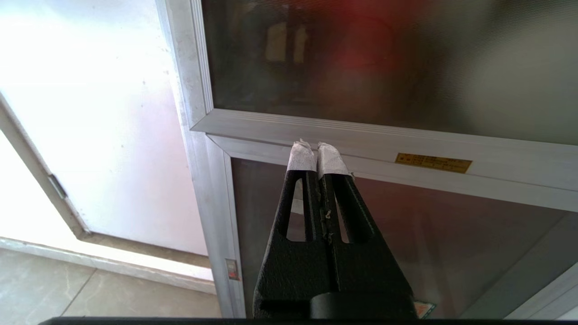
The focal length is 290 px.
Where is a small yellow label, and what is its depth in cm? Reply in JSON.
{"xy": [433, 163], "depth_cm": 36.1}
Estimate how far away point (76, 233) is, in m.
1.077
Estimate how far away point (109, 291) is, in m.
1.125
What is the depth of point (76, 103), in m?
0.709
